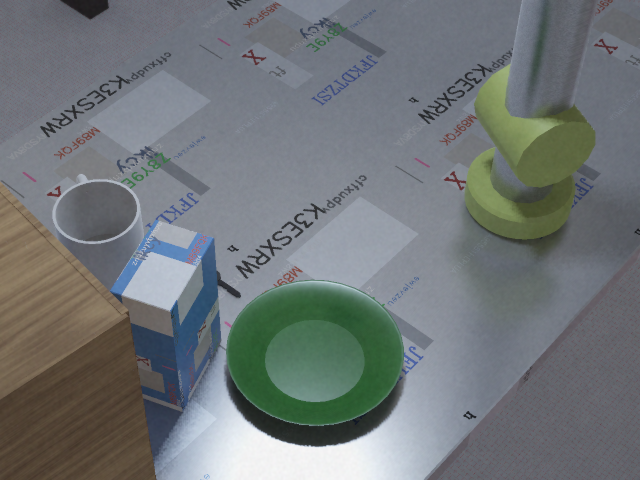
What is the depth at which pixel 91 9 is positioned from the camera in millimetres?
2588

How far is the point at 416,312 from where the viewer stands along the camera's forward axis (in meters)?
1.248

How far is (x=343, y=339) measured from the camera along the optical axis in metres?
1.219

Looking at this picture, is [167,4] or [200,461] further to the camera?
[167,4]

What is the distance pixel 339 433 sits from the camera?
115.1 cm

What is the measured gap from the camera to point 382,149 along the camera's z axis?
4.602 ft

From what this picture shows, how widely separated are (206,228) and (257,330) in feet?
0.521

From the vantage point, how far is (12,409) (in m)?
0.774

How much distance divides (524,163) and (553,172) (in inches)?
1.85

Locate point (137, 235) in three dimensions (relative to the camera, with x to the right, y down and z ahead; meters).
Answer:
(-0.186, -0.005, 1.220)

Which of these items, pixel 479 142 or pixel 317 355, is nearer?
pixel 317 355

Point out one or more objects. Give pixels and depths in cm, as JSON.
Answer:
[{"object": "box", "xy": [172, 311], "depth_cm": 104.5}, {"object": "plate", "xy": [315, 352], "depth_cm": 120.7}]

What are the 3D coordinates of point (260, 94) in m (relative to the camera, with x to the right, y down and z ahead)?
(-0.072, -0.177, 1.460)

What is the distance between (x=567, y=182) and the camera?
1.326 metres

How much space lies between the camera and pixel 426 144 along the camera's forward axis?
4.625 ft

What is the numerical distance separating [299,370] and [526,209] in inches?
12.27

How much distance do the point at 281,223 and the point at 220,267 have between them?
0.090 meters

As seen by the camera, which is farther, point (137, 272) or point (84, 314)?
point (137, 272)
